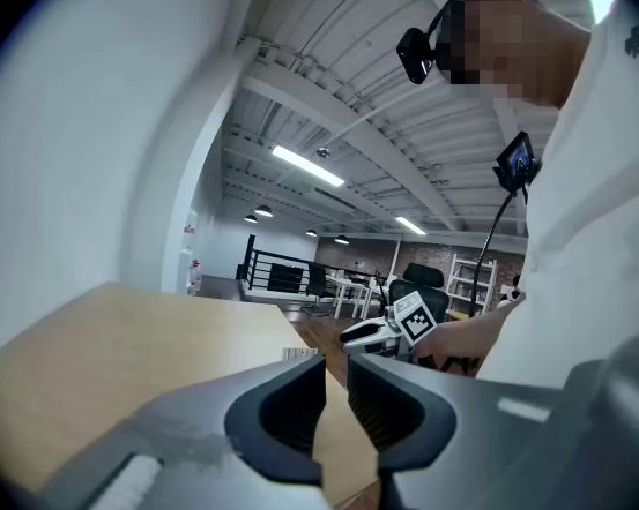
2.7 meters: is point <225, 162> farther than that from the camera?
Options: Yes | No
Yes
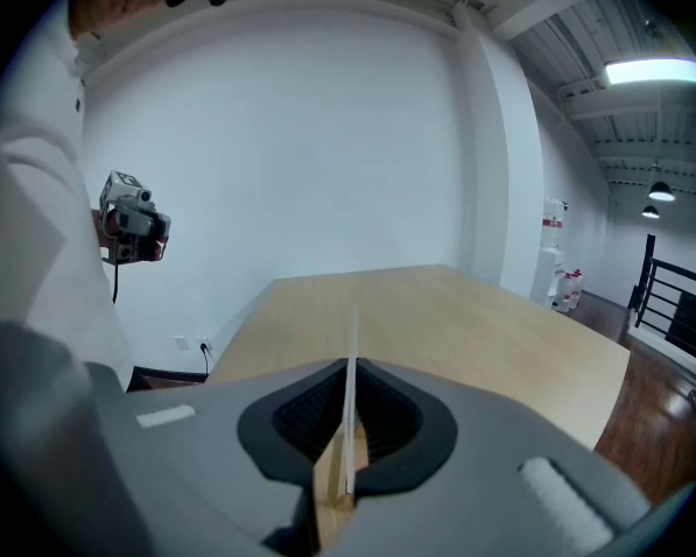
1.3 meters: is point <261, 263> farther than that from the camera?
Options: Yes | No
No
